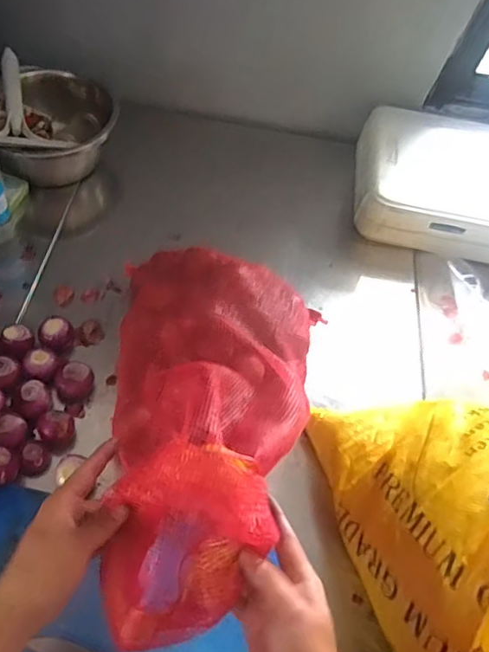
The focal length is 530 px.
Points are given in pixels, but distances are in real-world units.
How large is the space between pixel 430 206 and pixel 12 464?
0.757 metres

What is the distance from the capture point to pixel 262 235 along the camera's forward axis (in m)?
0.955

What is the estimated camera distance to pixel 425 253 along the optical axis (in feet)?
3.220

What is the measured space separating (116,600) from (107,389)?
1.055 feet

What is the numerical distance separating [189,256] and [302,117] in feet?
1.708

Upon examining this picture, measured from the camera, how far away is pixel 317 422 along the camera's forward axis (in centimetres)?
71.5

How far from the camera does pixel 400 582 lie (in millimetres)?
563

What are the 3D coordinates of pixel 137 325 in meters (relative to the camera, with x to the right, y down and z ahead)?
(-0.152, -0.001, 0.708)

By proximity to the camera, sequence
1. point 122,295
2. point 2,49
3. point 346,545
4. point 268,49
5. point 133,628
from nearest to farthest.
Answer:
1. point 133,628
2. point 346,545
3. point 122,295
4. point 2,49
5. point 268,49

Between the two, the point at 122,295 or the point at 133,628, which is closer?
the point at 133,628

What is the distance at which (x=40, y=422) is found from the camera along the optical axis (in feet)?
2.137

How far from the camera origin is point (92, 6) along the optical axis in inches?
37.00

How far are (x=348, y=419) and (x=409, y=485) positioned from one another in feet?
0.398

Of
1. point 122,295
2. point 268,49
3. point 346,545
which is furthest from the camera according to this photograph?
point 268,49

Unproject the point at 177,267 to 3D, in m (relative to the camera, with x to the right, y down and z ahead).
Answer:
(-0.100, -0.083, 0.744)

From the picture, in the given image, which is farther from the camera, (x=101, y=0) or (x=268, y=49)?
(x=268, y=49)

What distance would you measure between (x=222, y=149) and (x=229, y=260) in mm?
470

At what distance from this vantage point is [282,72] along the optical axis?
3.490ft

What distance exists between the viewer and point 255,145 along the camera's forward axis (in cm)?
115.7

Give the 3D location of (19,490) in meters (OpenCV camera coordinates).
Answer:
(-0.291, 0.212, 0.635)

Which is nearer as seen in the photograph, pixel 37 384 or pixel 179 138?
pixel 37 384

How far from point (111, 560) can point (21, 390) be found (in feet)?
0.964

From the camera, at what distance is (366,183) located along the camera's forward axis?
973mm
